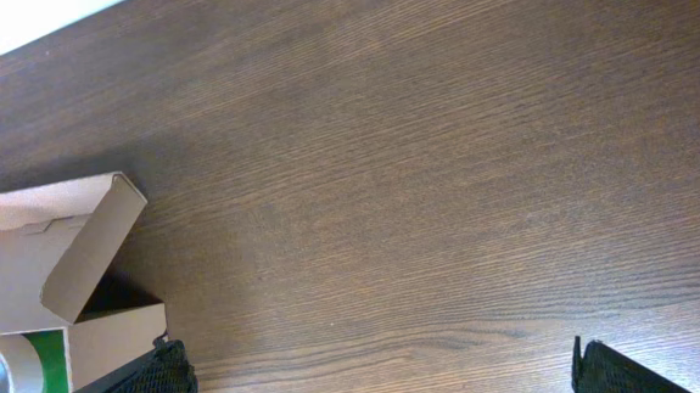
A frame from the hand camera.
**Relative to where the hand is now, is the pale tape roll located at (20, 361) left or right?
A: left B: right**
A

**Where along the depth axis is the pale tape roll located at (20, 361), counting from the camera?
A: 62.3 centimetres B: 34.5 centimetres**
B

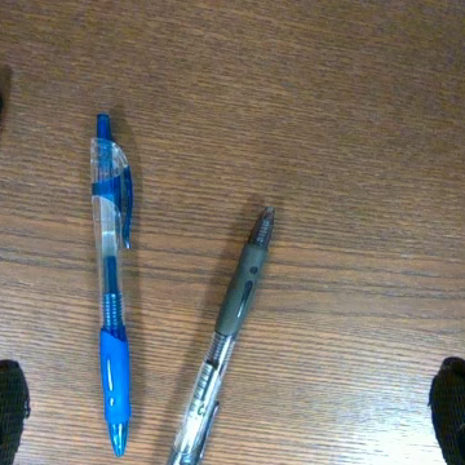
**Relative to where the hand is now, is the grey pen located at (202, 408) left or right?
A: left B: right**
A

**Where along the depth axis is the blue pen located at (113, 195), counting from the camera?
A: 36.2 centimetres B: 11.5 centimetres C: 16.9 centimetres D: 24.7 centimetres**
C

